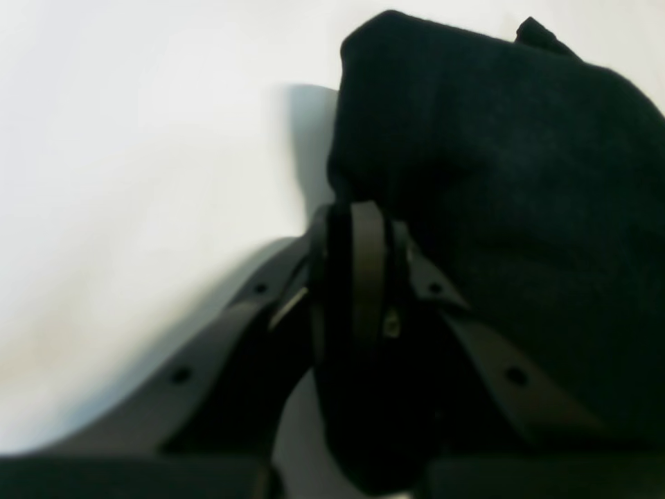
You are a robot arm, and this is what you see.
<question>Find the shirt and give the pixel. If something is missing from the image, reply 'NOT_FOUND'.</question>
<answer>(526, 208)</answer>
